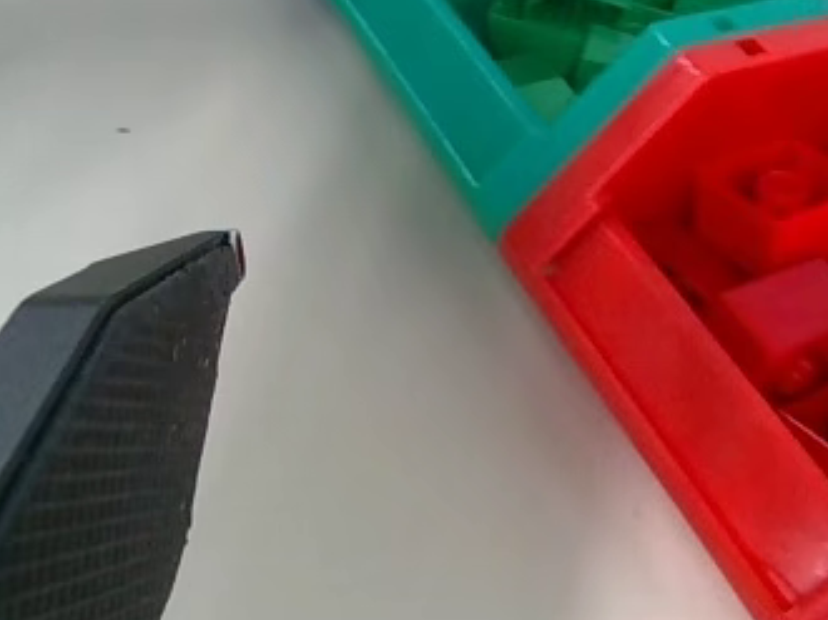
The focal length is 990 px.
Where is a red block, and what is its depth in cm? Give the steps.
Location: (794, 325)
Edges: (771, 274), (819, 379)
Span in the image = √((819 - 771)² + (379 - 274)²) = 115 px
True span ≈ 2.5 cm
Distance = focal length × true span / span in the image = 990 × 2.5 / 115 = 21.5 cm
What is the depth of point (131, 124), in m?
0.291
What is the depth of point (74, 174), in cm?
27.4
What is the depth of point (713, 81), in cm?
22.0
